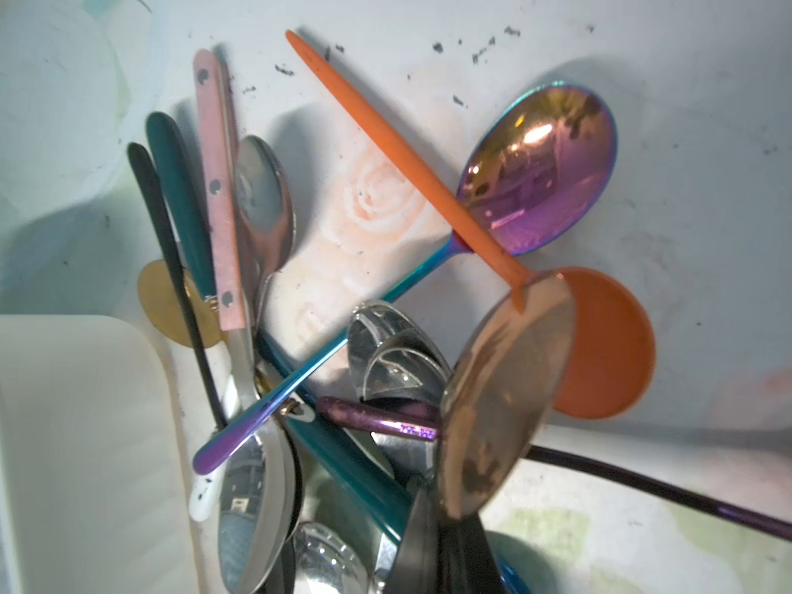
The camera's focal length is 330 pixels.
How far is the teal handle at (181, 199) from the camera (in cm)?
14.5
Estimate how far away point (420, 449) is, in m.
0.12
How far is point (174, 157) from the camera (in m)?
0.15
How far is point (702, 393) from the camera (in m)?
0.10
